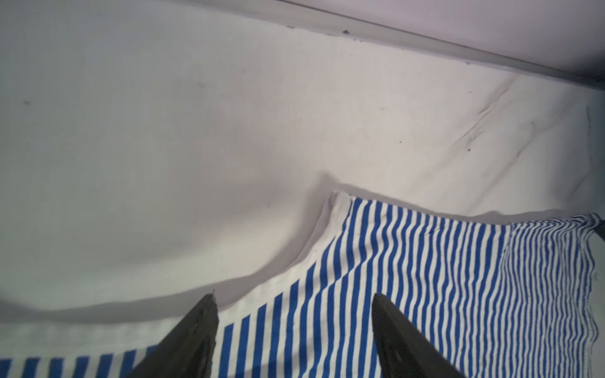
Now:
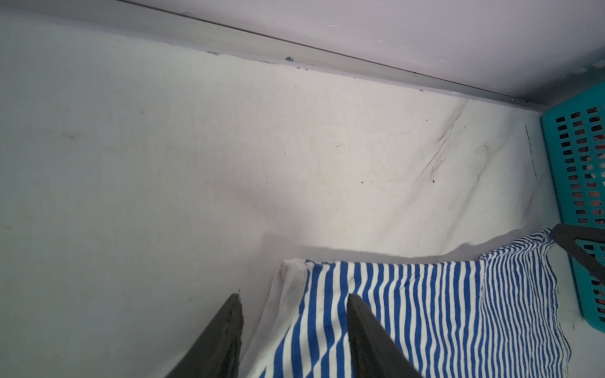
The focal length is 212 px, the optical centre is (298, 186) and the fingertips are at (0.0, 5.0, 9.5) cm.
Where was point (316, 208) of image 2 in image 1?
[361, 157]
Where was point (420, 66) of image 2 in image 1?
[470, 40]
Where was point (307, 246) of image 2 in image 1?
[352, 185]
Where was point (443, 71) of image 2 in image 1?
[494, 46]
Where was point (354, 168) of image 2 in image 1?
[395, 129]
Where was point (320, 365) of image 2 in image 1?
[354, 272]
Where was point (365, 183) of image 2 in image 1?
[403, 143]
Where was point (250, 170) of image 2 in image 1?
[311, 121]
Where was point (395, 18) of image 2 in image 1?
out of view
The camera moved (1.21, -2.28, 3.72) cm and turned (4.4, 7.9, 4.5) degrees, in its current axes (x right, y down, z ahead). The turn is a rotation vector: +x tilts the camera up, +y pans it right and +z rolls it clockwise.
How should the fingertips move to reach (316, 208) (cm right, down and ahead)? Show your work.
Same point in image 1: (361, 157)
Lens distortion: small, but non-square pixels can throw off triangulation
Depth by eye ≈ 12.6 cm
Right of the camera = (x - centre x) × depth / focal length = (316 - 298) × 12.6 / 212 = 1.1 cm
Down from the camera = (y - centre y) × depth / focal length = (208 - 186) × 12.6 / 212 = 1.3 cm
From the fingertips = (right, down, depth) - fingertips = (1.1, 1.3, 12.6) - (0.0, 5.0, 9.5) = (1.1, -3.7, 3.1) cm
Is that point where the fingertips would close? no
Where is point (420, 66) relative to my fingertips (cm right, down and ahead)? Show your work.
Same point in image 1: (470, 40)
Lens distortion: small, but non-square pixels can throw off triangulation
Depth by eye ≈ 18.2 cm
Right of the camera ≈ 10.5 cm
Down from the camera ≈ -9.6 cm
From the fingertips = (right, down, depth) - fingertips = (10.5, -9.6, 18.2) - (0.0, 5.0, 9.5) = (10.5, -14.6, 8.7) cm
Is that point where the fingertips would close? no
